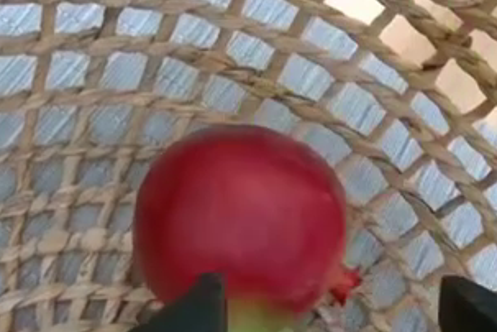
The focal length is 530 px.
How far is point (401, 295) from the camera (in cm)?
25.8
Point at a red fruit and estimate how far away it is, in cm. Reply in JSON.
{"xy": [240, 194], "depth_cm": 18.1}
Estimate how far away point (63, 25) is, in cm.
20.8
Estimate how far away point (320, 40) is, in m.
0.225
